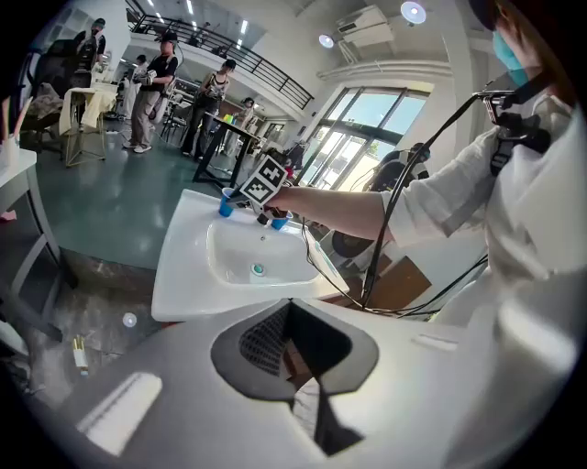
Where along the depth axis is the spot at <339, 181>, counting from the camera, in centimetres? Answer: About 345.2 centimetres.
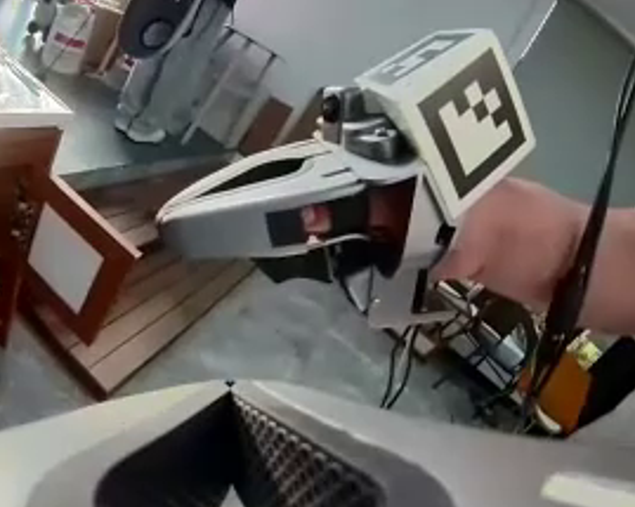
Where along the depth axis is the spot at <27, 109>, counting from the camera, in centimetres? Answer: About 40.7 centimetres.
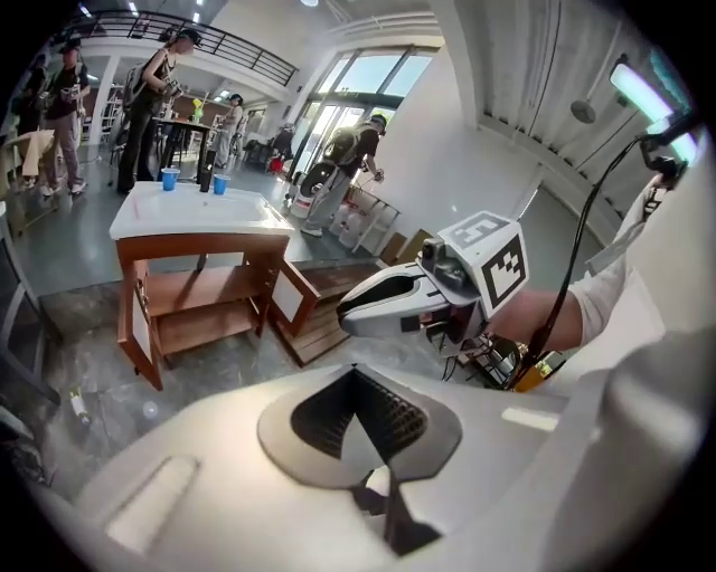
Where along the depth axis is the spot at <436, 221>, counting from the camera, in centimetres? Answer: About 216.7 centimetres.
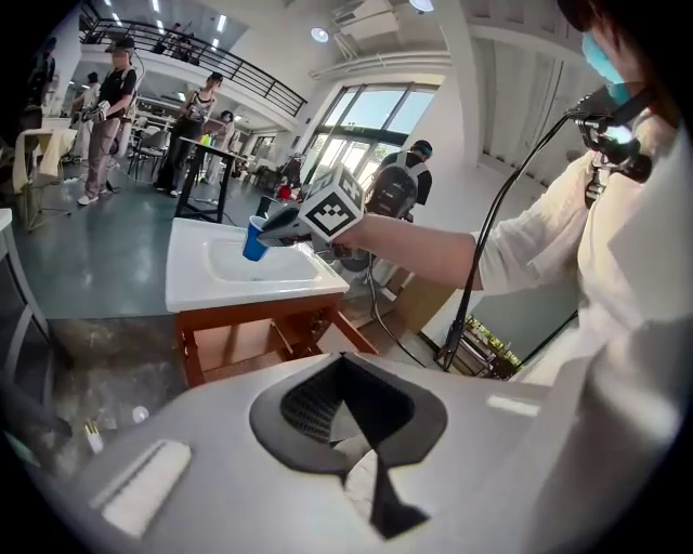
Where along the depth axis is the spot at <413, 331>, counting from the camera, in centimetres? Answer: About 223.3 centimetres.
